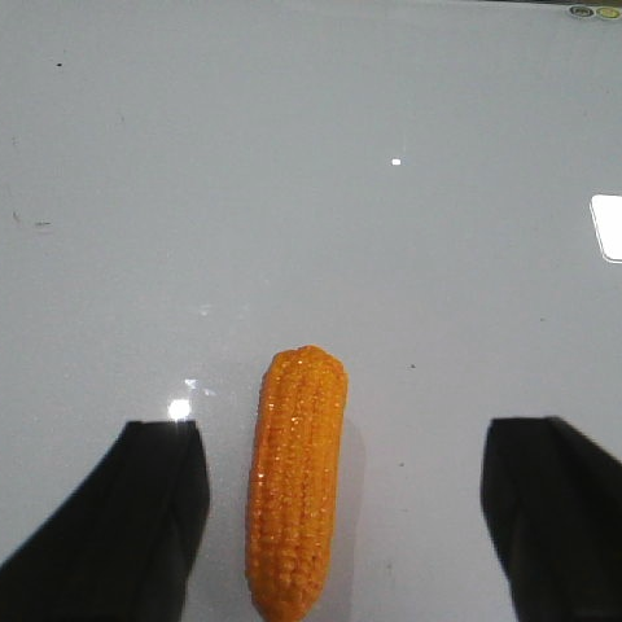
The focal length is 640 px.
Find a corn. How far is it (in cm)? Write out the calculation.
Position in the image: (290, 508)
Edge pixels: (251, 480), (334, 488)
Size in the image = sqrt((334 - 251)^2 + (488 - 480)^2) = 83 px
Physical size: about 3.9 cm
Depth = focal length * physical size / size in the image = 640 * 3.9 / 83 = 30.1 cm
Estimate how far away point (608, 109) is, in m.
0.57
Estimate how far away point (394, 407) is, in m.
0.36
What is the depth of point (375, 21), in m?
0.67
